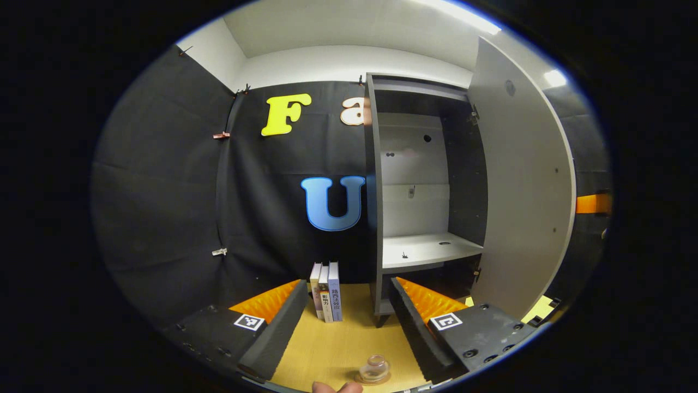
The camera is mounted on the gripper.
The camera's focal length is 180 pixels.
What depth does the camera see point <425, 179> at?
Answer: ~68.1 centimetres
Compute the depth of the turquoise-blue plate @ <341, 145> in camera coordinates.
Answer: Turquoise-blue plate not visible
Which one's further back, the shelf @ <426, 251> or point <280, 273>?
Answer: Point <280, 273>
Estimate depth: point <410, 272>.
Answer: ~67.6 centimetres
